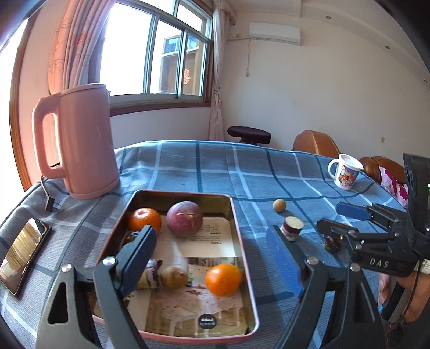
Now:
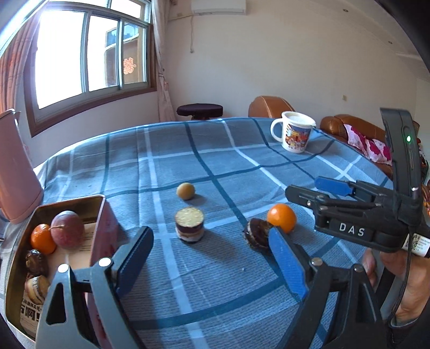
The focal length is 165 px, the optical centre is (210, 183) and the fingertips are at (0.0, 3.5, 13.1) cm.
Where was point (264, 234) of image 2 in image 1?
[338, 244]
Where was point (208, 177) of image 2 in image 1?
[289, 198]
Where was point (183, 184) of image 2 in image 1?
[279, 200]
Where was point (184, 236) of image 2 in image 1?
[289, 236]
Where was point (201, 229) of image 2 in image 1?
[298, 233]
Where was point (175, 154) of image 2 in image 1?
[259, 174]
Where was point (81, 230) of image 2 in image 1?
[201, 221]
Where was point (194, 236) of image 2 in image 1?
[294, 237]
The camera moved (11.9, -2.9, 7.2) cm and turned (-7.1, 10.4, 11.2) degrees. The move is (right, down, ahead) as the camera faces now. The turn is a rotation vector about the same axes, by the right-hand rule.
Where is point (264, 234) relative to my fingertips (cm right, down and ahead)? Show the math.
In image 1: (338, 244)
Lens distortion: too large to triangulate
Estimated depth: about 16.4 cm
Right of the camera: about 5.8 cm
Down from the camera: about 5.4 cm
Offset = (right, down, depth) - fingertips = (5.8, 5.4, 16.4) - (0.0, 3.5, 13.1) = (5.8, 1.9, 3.3) cm
If I closed now, would that point be between the fingertips? no
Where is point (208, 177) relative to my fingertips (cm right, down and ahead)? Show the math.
In image 1: (289, 198)
Lens distortion: too large to triangulate
Estimated depth: about 30.0 cm
Right of the camera = (x - centre x) * depth / focal length = (208 - 210) * 30.0 / 165 = -0.4 cm
Down from the camera = (y - centre y) * depth / focal length = (177 - 183) * 30.0 / 165 = -1.1 cm
Offset = (right, down, depth) - fingertips = (-0.4, -1.1, 30.0) - (0.0, 3.5, 13.1) = (-0.4, -4.6, 16.9) cm
If I closed now, would that point be between the fingertips? no
